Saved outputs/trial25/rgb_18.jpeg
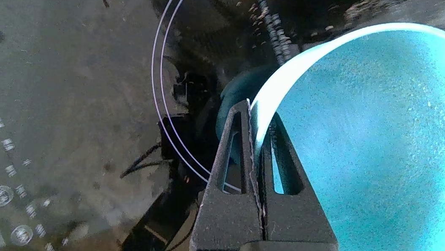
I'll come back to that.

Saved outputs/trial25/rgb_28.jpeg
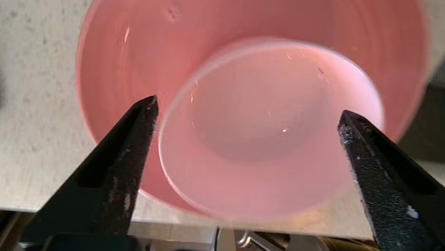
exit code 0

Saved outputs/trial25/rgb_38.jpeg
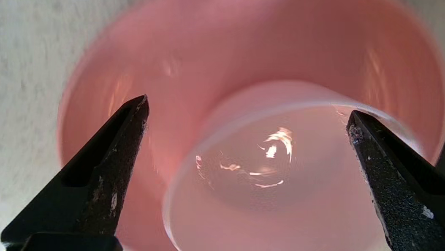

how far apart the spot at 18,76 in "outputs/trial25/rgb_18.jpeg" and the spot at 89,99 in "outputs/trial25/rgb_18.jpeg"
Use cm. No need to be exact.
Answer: 5cm.
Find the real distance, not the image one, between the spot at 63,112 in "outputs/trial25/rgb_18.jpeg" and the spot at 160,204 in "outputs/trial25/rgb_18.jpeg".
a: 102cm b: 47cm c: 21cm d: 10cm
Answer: d
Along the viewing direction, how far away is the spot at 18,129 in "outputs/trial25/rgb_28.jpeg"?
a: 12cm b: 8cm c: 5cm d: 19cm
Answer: d
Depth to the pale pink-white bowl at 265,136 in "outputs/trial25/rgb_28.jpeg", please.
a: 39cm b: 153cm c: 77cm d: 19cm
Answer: d
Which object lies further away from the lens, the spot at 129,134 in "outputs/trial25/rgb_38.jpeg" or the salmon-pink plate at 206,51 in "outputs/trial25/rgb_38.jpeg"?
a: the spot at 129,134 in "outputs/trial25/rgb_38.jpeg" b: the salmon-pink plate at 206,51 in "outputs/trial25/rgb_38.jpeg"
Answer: b
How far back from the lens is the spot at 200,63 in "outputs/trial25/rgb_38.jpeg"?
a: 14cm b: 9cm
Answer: a
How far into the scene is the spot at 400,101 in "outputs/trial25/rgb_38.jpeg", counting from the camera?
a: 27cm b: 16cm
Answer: b
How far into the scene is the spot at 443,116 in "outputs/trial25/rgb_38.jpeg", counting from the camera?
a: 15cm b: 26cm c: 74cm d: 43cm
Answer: a
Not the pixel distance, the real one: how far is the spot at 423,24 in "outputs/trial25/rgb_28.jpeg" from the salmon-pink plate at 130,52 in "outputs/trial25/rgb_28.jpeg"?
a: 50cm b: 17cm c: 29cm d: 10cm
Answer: b
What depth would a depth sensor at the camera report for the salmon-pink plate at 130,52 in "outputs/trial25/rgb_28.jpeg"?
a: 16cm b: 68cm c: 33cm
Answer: a
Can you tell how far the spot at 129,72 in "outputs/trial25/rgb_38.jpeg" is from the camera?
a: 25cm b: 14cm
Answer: b
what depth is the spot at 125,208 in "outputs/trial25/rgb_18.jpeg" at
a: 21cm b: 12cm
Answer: a
